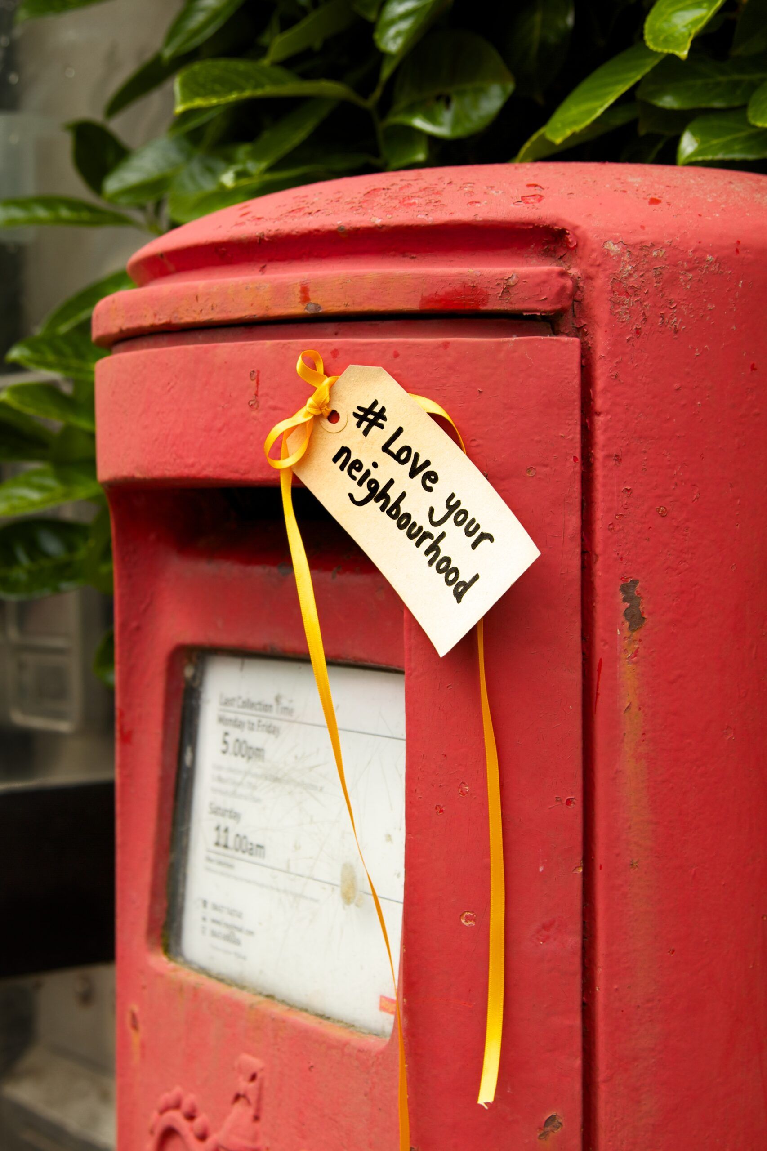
From where this photo was taken, how far away is the white information sign at 296,835?
=> ~758 mm
Please tell me the depth of the paper gift tag at 413,503 as seen from the camera.
=> ~656 mm
Can you tell whether the paper gift tag at 413,503 is broader than 20 mm?
=> yes
Quick check: width of the white information sign at 296,835?
=> ~106 mm
Which of these is bigger in the real scene: the ribbon tail at 494,892 or the white information sign at 296,835?
=> the ribbon tail
